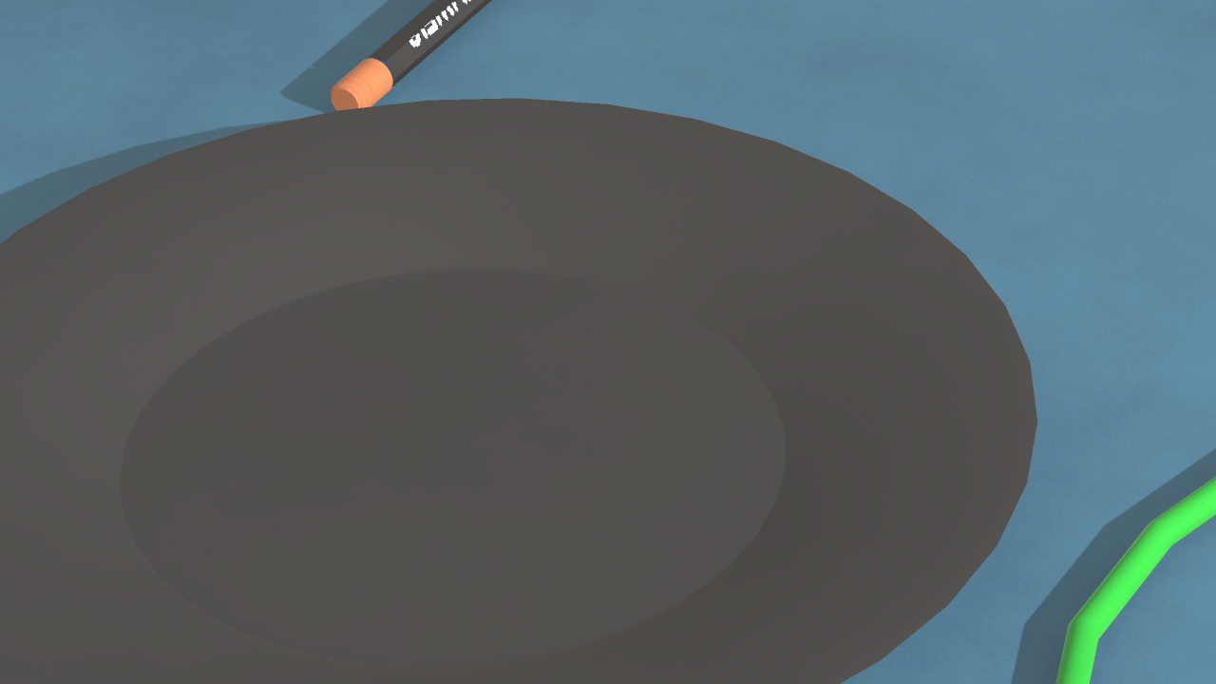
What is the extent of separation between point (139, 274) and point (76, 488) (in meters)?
0.07

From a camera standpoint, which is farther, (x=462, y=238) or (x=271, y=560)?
(x=462, y=238)

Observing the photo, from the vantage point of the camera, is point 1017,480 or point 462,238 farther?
point 462,238

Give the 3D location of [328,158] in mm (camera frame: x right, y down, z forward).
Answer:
(-63, -41, 887)

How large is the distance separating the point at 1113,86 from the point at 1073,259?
7.4 cm

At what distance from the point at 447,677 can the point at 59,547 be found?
0.288ft

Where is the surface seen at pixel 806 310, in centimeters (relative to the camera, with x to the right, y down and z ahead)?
(4.2, -0.7, 83.8)

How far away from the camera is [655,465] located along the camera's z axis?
80.4 centimetres

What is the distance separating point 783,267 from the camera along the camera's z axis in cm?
85.0

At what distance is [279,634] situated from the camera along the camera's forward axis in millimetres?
763

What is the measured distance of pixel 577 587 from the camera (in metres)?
0.77

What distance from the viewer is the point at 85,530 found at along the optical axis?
788 mm

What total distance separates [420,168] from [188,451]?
0.10 meters

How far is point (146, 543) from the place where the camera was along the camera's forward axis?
0.79m

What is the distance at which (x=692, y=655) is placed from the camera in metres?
0.74

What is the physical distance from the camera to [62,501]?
0.80 meters

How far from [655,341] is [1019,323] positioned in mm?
79

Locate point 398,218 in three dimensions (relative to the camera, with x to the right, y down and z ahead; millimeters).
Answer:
(-47, -28, 875)

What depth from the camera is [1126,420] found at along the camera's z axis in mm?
818

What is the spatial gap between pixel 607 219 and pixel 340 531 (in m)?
0.12
